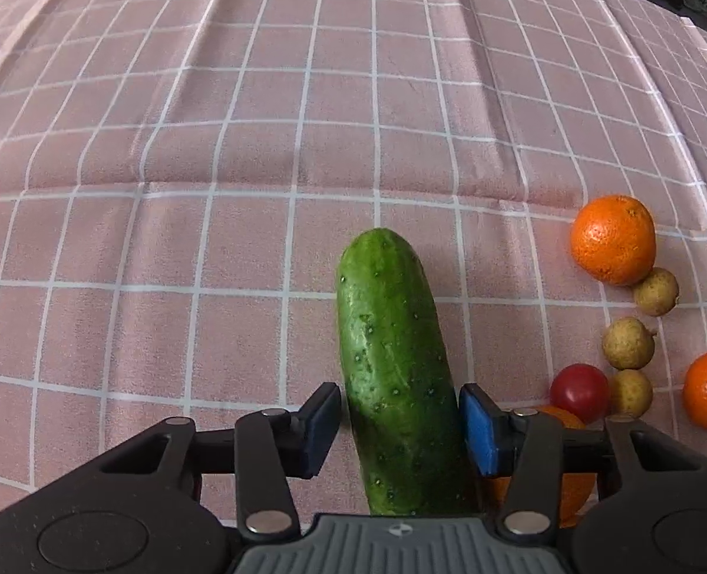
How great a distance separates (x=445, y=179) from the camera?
206mm

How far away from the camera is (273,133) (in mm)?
207

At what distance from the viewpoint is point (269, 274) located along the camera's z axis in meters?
0.184

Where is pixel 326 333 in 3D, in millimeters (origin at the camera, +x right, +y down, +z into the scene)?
(-11, 19, 177)

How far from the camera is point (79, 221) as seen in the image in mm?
184

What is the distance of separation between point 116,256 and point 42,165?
0.278ft

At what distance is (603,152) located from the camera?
0.233 m

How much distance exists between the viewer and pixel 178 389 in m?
0.163

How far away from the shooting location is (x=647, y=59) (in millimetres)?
295

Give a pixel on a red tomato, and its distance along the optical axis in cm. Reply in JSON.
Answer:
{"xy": [580, 401], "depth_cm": 15.3}

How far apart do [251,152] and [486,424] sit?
0.160 meters

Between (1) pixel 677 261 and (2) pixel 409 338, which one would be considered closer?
(2) pixel 409 338

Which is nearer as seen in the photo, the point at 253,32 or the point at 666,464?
the point at 666,464

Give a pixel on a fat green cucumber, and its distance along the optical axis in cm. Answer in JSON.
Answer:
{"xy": [397, 368], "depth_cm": 13.4}

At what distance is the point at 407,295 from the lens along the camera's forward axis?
14.6cm

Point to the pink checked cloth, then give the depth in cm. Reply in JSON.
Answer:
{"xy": [221, 133], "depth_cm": 20.5}

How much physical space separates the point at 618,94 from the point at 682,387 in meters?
0.218

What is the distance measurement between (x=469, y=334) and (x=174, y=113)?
0.618 feet

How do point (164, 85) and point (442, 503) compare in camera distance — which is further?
point (164, 85)

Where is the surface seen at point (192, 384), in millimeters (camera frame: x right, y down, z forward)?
(-65, 38, 165)
